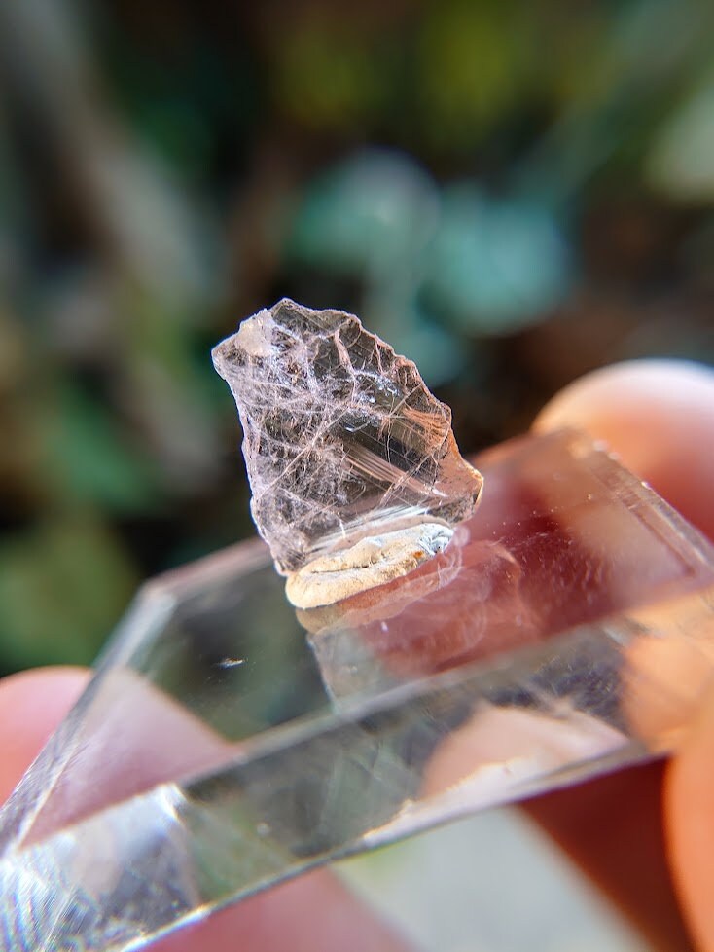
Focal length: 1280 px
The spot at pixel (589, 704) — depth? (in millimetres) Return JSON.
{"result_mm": 50}
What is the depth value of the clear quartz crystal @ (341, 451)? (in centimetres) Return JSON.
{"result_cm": 5.6}
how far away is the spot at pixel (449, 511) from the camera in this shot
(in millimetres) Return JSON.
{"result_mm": 57}
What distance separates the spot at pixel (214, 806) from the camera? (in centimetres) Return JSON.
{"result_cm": 4.9}
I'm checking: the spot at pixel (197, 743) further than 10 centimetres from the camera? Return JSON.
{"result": false}
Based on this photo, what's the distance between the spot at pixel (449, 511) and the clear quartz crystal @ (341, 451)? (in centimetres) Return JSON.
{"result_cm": 0.5}
